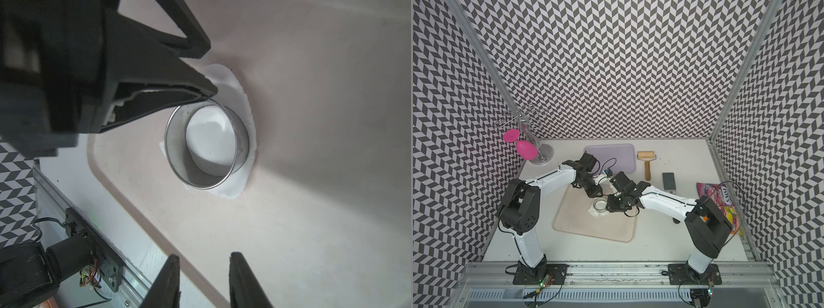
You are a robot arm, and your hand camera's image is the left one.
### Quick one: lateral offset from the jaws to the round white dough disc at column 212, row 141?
Something like 0.017 m right.

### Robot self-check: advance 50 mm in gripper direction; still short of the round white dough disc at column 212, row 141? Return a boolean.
true

